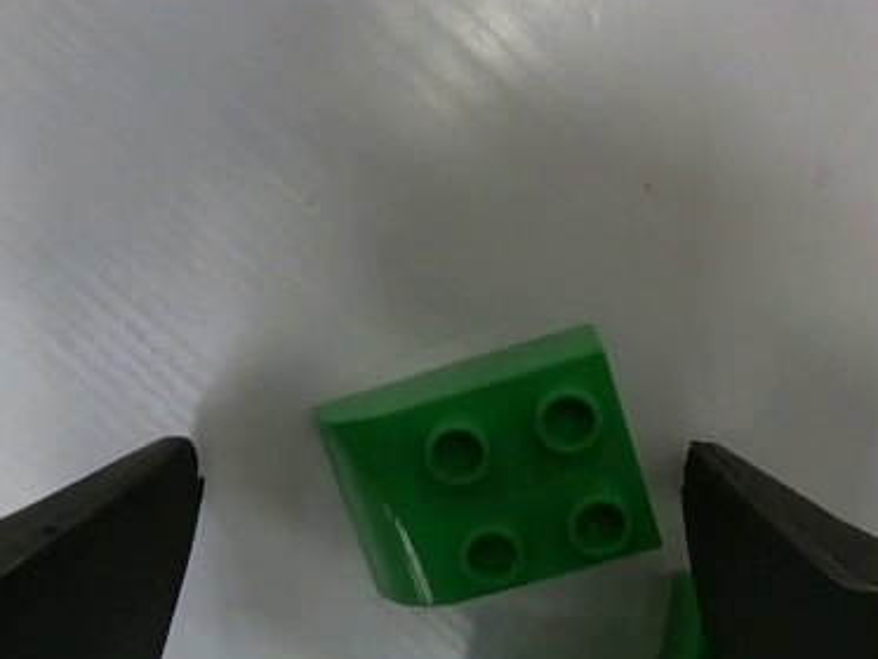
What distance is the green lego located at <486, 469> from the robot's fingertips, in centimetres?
2.1 cm
